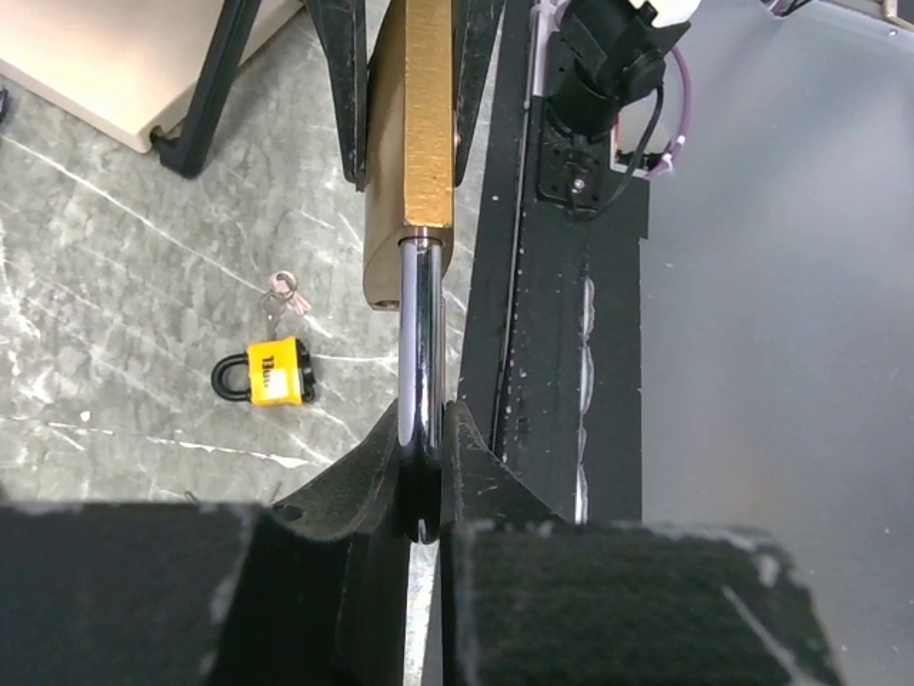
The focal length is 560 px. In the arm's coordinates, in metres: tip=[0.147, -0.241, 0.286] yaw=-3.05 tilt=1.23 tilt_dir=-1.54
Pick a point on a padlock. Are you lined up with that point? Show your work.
Padlock: pixel (280, 372)
Going straight down, the gripper lands at: (376, 497)
Offset right in the picture ≈ -0.073 m
Offset up in the picture ≈ 0.079 m
Picture right, in the arm's axes = (cos(yaw), sin(yaw)) = (cos(-3.05), sin(-3.05)) = (-0.996, -0.091)
Picture up, in the arm's axes = (-sin(yaw), cos(yaw)) = (0.091, -0.996)
Move = offset right · picture right + offset up · picture up = -0.073 · (-0.996, -0.091) + 0.079 · (0.091, -0.996) = (0.080, -0.072) m
Goal = tip + move = (0.147, -0.241) + (0.080, -0.072) = (0.227, -0.313) m
Length of the move = √(0.080² + (-0.072)²) = 0.108 m
Lined up (within 0.02 m)? 0.108 ≥ 0.02, so no
